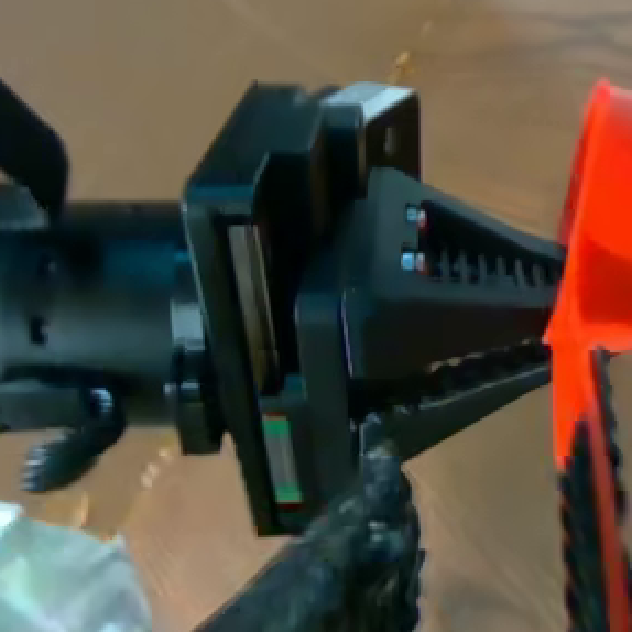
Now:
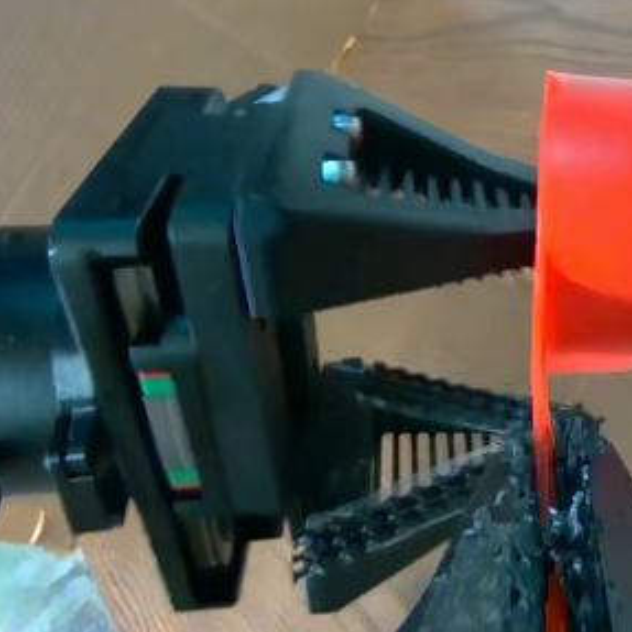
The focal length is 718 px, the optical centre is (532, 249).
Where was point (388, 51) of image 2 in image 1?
[439, 69]
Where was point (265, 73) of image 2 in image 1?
[327, 80]
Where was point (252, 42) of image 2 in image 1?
[309, 56]
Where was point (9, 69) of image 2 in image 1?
[84, 74]
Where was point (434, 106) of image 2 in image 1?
[483, 125]
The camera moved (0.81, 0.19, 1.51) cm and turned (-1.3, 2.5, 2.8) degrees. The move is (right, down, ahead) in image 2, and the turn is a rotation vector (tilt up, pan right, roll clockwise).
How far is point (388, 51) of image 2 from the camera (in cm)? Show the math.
Match in image 1: (439, 69)
Lens distortion: small
With the camera's turn undone = (439, 69) rotated by (1.3, -2.5, -2.8) degrees = (397, 56)
Shift in x = 397 - 388 = 9 px, too small to triangulate
Depth ≈ 82.0 cm
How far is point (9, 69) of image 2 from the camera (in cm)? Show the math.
Match in image 1: (84, 74)
Lens distortion: too large to triangulate
Depth ≈ 67.4 cm
